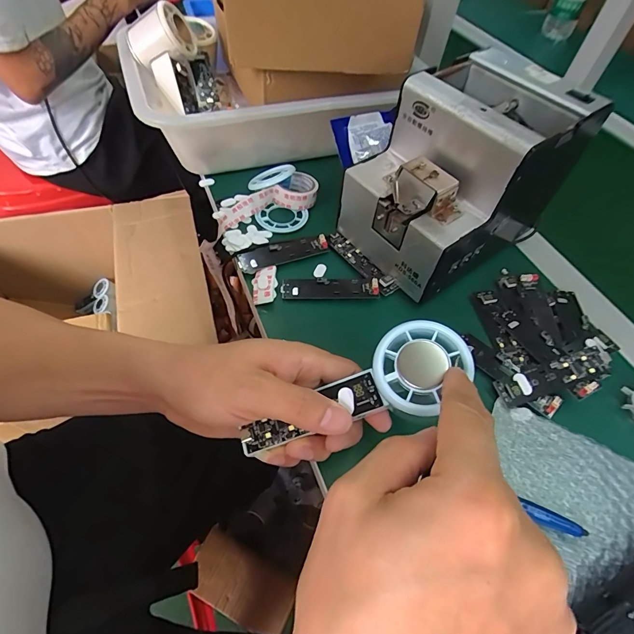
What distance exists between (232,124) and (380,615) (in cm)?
42.2

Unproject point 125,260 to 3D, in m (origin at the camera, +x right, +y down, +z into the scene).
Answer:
(-0.403, -0.118, 0.794)

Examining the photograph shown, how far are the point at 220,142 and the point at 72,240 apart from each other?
0.70 m

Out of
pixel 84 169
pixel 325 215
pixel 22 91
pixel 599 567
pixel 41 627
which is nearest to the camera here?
pixel 599 567

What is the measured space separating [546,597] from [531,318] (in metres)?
0.27

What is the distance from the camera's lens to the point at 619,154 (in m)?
0.61

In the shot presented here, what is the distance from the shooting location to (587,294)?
0.40 m

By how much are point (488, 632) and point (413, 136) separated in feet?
1.12

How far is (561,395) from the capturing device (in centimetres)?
30.3

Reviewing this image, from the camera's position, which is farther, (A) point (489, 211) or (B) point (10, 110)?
(B) point (10, 110)

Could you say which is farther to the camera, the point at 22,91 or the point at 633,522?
the point at 22,91

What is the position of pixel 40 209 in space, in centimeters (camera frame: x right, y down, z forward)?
(-65.3, -25.3, 88.9)

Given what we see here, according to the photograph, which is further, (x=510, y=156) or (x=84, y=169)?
(x=84, y=169)

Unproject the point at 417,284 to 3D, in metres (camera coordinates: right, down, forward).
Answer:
(0.092, -0.030, 0.344)

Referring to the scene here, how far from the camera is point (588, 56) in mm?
572

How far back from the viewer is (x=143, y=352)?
0.862ft

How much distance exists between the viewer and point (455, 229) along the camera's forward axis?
0.30 m

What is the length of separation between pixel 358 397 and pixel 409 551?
4.60 inches

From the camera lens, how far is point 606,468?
0.28m

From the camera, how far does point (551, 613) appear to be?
4.78 inches

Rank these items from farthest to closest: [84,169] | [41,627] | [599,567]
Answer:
[84,169] > [41,627] > [599,567]

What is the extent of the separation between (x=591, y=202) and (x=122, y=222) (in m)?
1.02

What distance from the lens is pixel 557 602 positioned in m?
0.12
